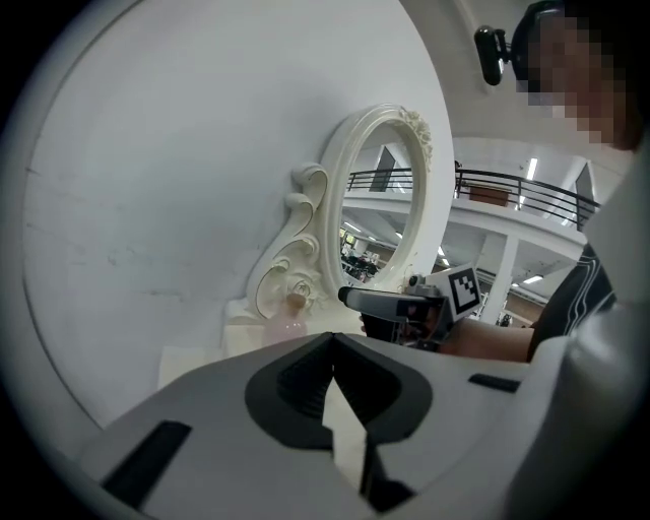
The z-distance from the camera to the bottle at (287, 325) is 25.0cm.
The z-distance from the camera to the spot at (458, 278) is 16.0cm.
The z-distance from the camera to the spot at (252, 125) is 19.8cm.
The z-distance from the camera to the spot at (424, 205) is 57.8cm.
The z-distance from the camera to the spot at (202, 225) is 20.7cm.
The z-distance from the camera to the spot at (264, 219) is 26.8cm.
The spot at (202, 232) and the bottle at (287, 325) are 21.4cm apart.
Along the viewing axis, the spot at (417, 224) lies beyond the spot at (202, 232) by 39.4cm.
